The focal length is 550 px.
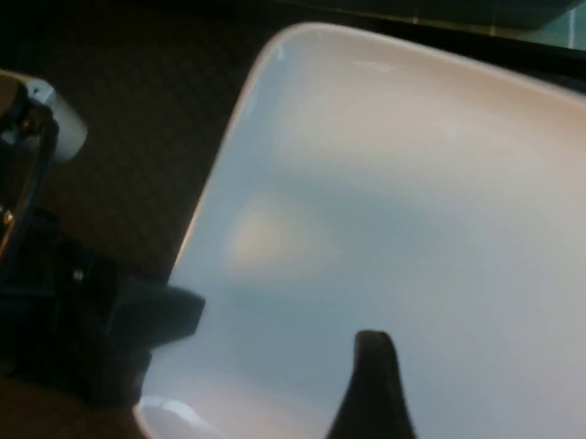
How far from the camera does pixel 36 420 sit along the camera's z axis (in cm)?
30.4

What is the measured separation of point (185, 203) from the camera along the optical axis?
0.327 meters

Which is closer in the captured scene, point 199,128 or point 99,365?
point 99,365

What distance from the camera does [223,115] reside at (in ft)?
1.107

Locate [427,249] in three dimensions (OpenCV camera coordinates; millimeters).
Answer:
(66, 14, 268)

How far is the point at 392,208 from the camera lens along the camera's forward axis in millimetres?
270

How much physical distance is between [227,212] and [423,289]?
4.03 inches

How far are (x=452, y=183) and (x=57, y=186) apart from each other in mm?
225

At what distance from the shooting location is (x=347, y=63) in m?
0.271

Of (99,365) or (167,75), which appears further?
(167,75)

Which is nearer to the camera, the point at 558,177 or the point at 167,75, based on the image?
the point at 558,177

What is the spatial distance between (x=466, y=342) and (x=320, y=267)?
3.14 inches

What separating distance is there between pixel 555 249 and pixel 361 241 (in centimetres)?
9.3

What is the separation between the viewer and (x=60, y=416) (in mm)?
304

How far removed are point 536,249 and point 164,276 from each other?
0.199m

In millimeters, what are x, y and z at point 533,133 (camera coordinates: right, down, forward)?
(115, -41, 262)

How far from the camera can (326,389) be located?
0.263 metres

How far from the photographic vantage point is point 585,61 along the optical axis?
32.5 centimetres

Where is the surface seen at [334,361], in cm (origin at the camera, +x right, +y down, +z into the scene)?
(2.0, 6.8, 26.5)

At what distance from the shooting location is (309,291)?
270 millimetres

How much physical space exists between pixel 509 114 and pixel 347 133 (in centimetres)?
7.8
